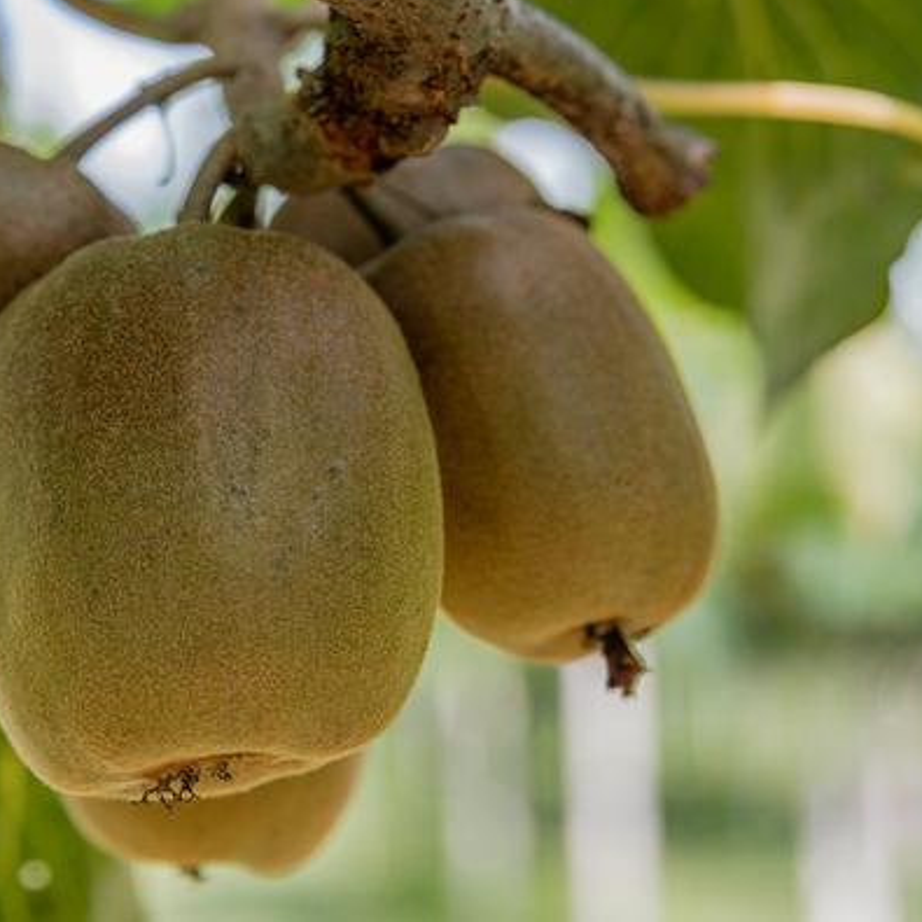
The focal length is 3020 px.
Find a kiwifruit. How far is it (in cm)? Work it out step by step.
Position in the image: (194, 514)
Edges: (180, 785), (213, 229)
Apparent span = sqrt((213 - 180)^2 + (785 - 229)^2) = 557 px
Actual span ≈ 6.3 cm
Distance from the camera = focal length * actual span / apparent span = 3020 * 6.3 / 557 = 34.2 cm
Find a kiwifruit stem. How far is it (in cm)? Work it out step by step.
Position in the image: (143, 103)
Edges: (57, 155), (227, 59)
Apparent span = sqrt((227 - 57)^2 + (155 - 59)^2) = 195 px
Actual span ≈ 2.7 cm
Distance from the camera = focal length * actual span / apparent span = 3020 * 2.7 / 195 = 41.8 cm
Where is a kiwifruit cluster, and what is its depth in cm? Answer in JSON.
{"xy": [225, 463], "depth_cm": 33.8}
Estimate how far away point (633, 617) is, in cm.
39.2
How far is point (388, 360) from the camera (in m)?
0.356
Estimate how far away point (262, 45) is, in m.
0.441
